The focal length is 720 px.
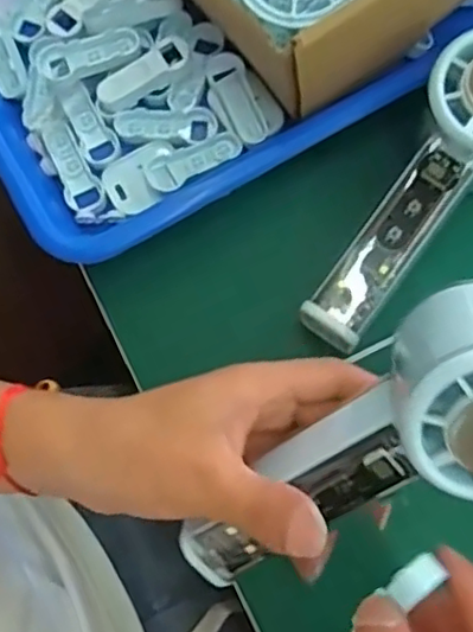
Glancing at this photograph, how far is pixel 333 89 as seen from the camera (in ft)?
1.13

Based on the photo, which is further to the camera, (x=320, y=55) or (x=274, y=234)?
(x=274, y=234)

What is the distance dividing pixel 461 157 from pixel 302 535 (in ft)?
0.59

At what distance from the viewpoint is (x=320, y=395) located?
0.921ft

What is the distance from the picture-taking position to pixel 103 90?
1.200 feet

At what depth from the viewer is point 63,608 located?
358mm

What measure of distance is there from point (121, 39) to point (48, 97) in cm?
4.7

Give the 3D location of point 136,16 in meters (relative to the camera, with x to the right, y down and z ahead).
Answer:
(-0.050, -0.150, 0.370)

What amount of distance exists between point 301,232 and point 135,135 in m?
0.10

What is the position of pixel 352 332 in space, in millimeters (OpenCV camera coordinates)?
(51, 8, 314)

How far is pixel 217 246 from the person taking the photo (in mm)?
396

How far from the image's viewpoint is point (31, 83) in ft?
1.22

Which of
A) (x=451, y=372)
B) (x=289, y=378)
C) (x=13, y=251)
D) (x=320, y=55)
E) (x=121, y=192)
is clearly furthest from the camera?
(x=13, y=251)

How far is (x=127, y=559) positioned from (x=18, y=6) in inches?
11.96

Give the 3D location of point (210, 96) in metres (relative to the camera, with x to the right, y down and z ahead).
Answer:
(-0.013, -0.112, 0.374)

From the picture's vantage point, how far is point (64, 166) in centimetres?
36.7

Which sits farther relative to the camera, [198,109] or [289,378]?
[198,109]

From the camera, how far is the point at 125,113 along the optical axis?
1.210ft

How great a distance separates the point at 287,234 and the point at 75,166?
11.6 cm

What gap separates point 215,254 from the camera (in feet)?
1.30

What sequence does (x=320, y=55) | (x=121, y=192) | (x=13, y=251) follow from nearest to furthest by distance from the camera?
(x=320, y=55)
(x=121, y=192)
(x=13, y=251)

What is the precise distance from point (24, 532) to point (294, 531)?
0.19 metres

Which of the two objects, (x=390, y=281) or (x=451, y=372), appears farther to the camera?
(x=390, y=281)
